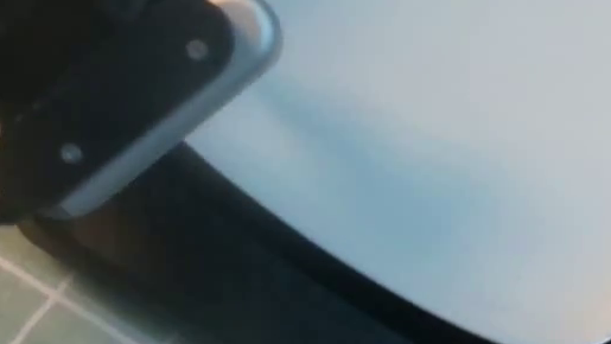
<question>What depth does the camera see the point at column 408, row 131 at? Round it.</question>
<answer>44 cm</answer>
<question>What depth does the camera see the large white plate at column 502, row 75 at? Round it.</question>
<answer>45 cm</answer>
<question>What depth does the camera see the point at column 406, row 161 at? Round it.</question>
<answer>43 cm</answer>
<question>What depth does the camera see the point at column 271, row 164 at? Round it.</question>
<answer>44 cm</answer>
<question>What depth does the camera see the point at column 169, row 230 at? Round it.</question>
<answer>44 cm</answer>
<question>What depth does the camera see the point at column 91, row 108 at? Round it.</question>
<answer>31 cm</answer>
